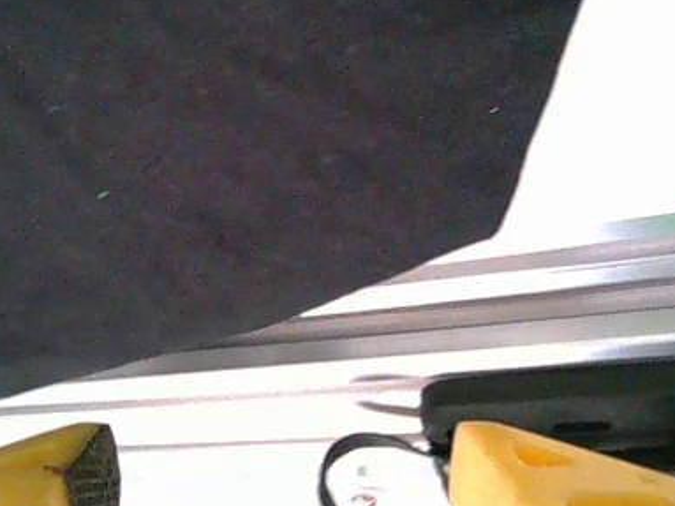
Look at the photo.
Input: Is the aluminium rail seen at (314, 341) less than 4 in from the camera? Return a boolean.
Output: False
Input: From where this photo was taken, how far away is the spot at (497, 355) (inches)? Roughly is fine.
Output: 8 in
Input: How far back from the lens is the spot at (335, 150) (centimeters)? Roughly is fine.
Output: 15 cm
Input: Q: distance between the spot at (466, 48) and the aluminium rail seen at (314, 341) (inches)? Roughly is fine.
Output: 4 in
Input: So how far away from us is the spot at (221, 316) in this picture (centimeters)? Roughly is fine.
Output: 19 cm
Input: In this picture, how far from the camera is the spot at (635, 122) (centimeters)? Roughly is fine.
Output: 14 cm
